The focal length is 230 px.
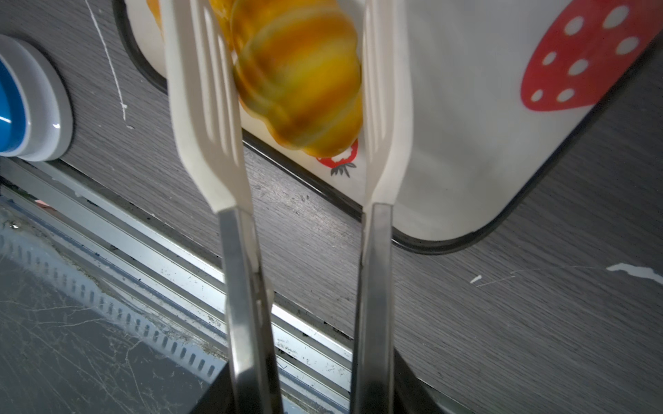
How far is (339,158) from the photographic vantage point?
15.3 centimetres

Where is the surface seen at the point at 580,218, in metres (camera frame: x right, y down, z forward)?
(0.160, 0.005, 0.141)

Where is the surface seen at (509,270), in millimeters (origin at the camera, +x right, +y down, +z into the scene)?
(131, 39, 157)

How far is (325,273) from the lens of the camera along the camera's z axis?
186 mm

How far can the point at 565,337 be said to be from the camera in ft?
0.53

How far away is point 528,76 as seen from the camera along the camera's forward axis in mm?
123

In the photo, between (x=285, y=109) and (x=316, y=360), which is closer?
(x=285, y=109)

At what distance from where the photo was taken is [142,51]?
14.9 cm

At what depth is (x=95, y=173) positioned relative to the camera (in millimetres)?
202

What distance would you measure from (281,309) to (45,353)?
327mm

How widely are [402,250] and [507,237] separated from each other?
66mm

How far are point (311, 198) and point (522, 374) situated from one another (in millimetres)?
205

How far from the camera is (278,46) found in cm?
9.8

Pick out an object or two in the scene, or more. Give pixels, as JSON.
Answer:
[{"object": "blue button", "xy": [21, 97]}]

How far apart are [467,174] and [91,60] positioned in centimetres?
27.4

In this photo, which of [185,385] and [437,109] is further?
[185,385]

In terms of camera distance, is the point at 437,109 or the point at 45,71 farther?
the point at 45,71

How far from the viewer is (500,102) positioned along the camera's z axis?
0.421 ft
